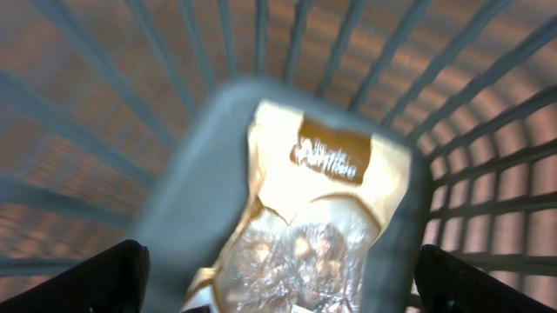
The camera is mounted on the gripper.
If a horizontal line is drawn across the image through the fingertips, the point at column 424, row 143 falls above it.
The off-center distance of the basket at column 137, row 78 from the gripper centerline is 9.2 centimeters left.
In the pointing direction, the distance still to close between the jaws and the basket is 11.8 centimeters.
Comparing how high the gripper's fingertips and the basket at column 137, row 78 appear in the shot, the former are lower.
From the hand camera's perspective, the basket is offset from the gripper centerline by 3.7 centimeters up.
